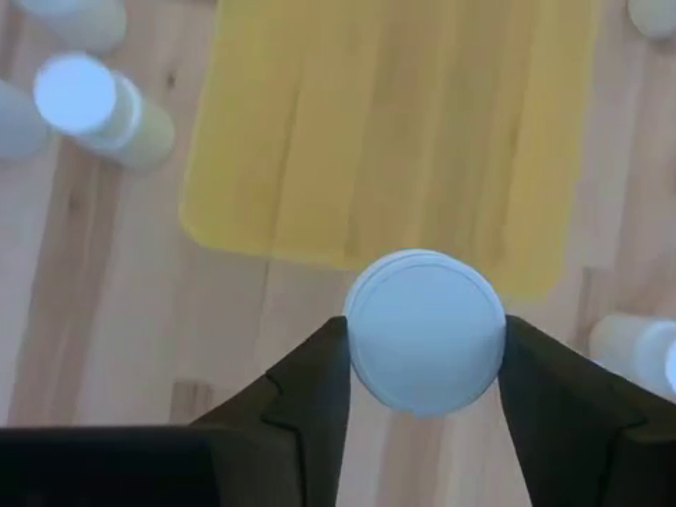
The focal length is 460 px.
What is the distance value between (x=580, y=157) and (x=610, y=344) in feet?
0.394

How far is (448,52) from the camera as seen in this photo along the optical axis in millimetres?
287

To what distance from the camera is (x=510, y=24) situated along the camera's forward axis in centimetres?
28.7

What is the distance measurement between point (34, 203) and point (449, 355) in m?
0.281

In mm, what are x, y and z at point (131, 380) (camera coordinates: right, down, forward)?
(-121, 76, 283)

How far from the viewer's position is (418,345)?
99 millimetres

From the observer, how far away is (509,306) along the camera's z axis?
28.2 cm

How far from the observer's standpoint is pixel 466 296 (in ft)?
0.324

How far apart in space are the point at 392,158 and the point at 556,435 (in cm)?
23.1

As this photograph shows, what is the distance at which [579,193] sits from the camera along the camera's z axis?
0.284m

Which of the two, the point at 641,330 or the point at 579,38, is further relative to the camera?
the point at 579,38

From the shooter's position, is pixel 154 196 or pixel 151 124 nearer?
pixel 151 124

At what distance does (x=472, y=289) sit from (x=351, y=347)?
0.097ft

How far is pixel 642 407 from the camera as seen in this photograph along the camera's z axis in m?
0.060

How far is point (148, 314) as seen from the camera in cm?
28.4

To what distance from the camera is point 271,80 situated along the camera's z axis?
287 millimetres

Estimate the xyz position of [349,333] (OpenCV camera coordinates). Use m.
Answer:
(0.003, 0.017, 0.101)

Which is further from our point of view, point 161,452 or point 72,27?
point 72,27

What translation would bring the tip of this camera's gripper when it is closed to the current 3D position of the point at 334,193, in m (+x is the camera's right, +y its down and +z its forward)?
(-0.022, -0.056, 0.177)

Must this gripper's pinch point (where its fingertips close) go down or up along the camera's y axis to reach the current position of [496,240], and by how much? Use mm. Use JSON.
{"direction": "up", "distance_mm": 28}

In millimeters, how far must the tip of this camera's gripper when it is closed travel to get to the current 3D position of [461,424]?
202

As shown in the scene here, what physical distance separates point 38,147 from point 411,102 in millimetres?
224

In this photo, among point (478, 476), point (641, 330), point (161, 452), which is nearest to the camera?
point (161, 452)

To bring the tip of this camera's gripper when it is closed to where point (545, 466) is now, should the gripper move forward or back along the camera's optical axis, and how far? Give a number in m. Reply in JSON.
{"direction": "back", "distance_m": 0.032}

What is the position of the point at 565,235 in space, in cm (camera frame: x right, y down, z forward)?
(14.7, -1.1, 28.3)

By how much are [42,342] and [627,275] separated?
0.363m

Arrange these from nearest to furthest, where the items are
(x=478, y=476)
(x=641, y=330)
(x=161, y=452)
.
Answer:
(x=161, y=452) → (x=641, y=330) → (x=478, y=476)
